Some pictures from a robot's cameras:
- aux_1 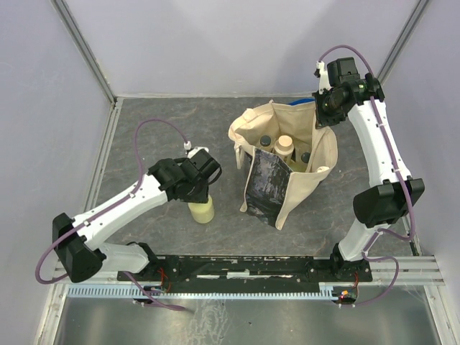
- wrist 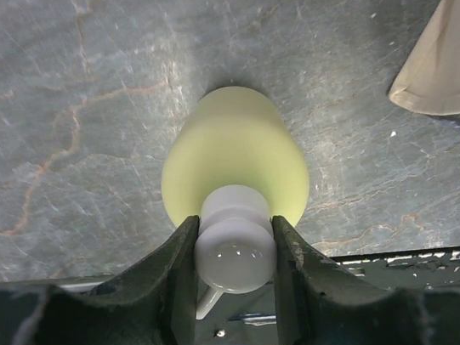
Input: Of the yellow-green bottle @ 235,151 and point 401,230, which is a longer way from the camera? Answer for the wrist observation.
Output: point 401,230
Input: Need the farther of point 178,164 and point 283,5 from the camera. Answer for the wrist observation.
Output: point 283,5
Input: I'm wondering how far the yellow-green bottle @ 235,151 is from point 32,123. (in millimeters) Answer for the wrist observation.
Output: roughly 218 millimeters
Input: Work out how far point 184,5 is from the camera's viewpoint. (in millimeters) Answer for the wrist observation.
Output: roughly 248 millimeters
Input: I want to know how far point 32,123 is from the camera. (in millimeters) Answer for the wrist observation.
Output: roughly 284 millimeters
